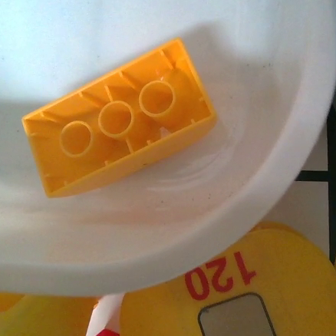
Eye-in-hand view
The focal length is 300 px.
Compared with the jaws, the orange lego at (120, 129) is off to the left.
The up/down offset of the orange lego at (120, 129) from the tool axis, in the gripper's own frame, is 0.033 metres up.
The fingertips would come level with the orange lego at (120, 129) after a forward move of 0.031 metres.
